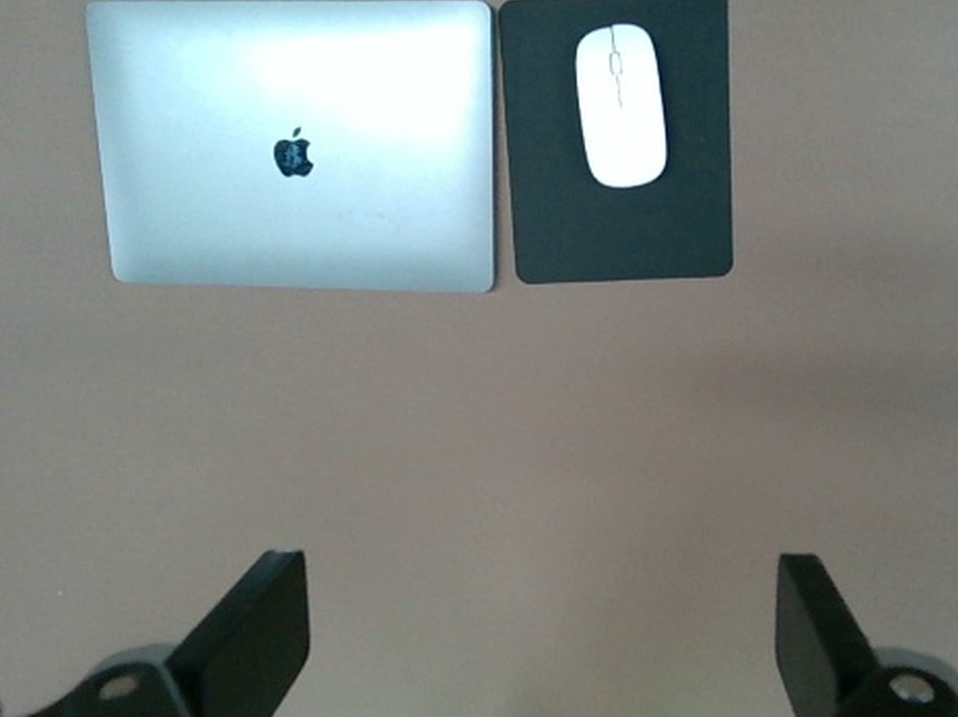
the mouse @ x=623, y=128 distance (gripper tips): 44.6 centimeters
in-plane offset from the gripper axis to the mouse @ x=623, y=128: right 3.2 centimeters and up 14.3 centimeters
